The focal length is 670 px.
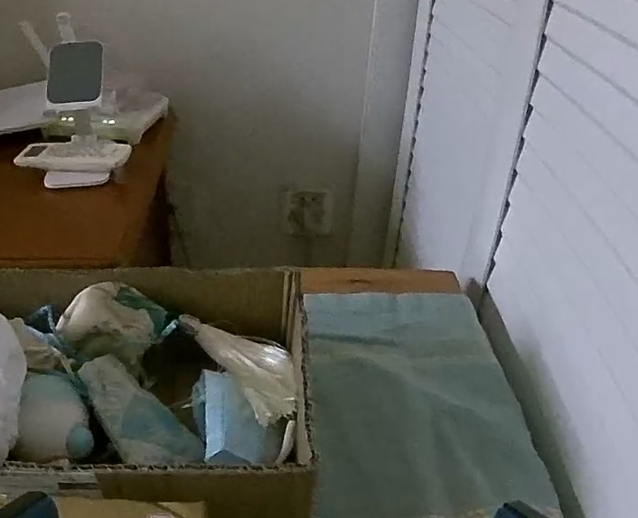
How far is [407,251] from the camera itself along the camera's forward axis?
949mm

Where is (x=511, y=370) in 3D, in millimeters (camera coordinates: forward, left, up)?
(459, -136, -76)

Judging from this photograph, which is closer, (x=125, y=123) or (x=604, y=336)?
(x=604, y=336)

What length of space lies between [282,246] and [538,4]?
28.93 inches

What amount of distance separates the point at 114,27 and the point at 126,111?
15.0cm

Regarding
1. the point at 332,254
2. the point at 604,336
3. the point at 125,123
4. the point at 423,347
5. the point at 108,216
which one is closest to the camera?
the point at 604,336

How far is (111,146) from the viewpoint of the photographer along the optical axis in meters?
0.73

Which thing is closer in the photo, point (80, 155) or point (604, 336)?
point (604, 336)

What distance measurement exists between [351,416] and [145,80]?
2.309 ft

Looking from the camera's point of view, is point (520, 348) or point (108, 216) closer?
point (520, 348)

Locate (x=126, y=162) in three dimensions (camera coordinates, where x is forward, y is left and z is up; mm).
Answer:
(769, 225, 117)

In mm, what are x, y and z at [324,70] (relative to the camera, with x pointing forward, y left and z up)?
(944, -10, 271)

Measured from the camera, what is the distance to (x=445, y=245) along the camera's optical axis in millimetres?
761

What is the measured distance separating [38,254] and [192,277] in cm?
30.7

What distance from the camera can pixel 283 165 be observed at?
1.02 metres

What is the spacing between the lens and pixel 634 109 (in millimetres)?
309

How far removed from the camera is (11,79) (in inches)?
35.00

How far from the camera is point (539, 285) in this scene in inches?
16.64

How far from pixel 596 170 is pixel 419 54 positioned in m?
0.56

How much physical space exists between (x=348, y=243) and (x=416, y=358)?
0.68 metres

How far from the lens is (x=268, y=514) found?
27.7 cm

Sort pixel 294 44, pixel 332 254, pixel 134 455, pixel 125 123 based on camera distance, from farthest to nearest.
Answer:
pixel 332 254 > pixel 294 44 > pixel 125 123 > pixel 134 455

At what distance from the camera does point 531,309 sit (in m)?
0.43
